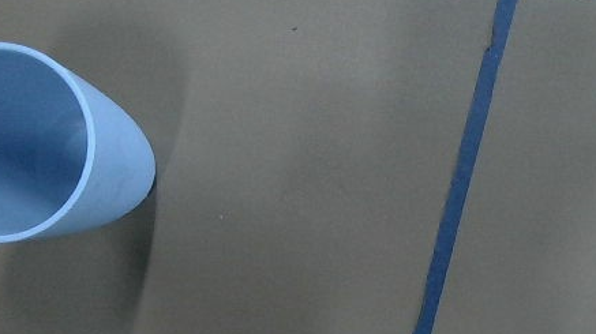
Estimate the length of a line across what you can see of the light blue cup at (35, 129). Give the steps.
True size: about 7.2 cm
Edge pixels: (35, 51), (35, 237)
Size in pixels = 237 - 51 = 186 px
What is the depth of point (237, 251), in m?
0.343
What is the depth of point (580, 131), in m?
0.337
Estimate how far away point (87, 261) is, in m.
0.346
